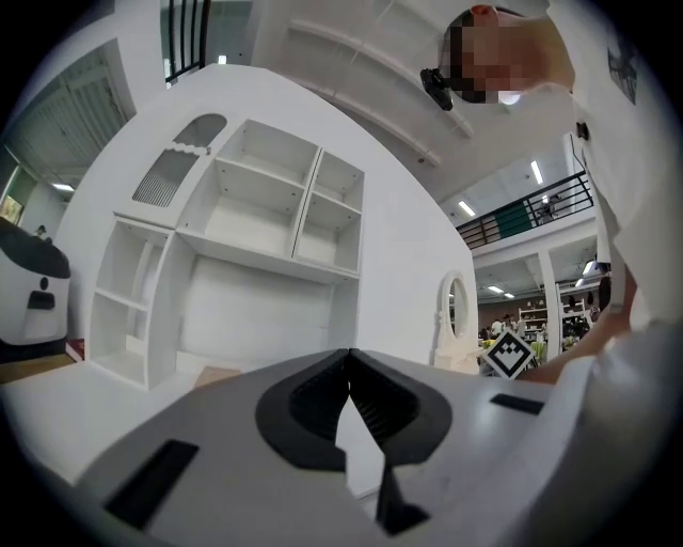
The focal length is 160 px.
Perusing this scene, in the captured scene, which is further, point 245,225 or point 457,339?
point 457,339

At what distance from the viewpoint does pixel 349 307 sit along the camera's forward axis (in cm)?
69.4

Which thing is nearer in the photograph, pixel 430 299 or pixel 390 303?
pixel 390 303

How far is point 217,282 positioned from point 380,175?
4.786 feet

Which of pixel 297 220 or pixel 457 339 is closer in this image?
pixel 297 220

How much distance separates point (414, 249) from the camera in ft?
4.21

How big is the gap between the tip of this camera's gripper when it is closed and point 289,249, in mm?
508

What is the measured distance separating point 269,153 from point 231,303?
2.743 ft

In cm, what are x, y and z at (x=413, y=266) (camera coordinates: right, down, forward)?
(55.7, -4.2, 123.1)

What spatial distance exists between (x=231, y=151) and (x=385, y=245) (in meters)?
1.07

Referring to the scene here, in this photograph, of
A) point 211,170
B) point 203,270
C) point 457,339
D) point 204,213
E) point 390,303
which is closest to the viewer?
point 211,170

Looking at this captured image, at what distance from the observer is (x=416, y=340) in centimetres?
109.4

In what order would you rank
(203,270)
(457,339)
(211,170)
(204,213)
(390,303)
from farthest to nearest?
(457,339) > (390,303) > (203,270) > (204,213) > (211,170)

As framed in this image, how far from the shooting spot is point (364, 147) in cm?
132.0

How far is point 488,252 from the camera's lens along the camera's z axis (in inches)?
123.89

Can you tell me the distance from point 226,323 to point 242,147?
91.3 centimetres

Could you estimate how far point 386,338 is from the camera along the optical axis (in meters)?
0.97

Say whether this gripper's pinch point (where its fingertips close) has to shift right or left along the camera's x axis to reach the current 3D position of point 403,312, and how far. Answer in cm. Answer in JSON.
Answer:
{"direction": "right", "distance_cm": 41.5}

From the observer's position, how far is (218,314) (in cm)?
60.7

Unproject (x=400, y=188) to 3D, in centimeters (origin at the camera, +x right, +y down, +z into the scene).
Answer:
(55.0, -81.0, 141.7)

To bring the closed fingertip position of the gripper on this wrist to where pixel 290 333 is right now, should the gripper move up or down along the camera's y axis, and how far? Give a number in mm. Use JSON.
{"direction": "down", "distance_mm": 251}

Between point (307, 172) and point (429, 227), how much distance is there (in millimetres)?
1306

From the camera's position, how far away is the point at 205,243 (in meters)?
0.45

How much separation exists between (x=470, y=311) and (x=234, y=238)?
219.9 centimetres

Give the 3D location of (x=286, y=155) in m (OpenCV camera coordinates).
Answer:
(-0.327, -0.662, 0.771)

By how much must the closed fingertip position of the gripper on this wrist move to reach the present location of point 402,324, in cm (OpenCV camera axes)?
(40.2, 31.3, 94.8)

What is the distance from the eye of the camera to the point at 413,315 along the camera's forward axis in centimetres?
112.4
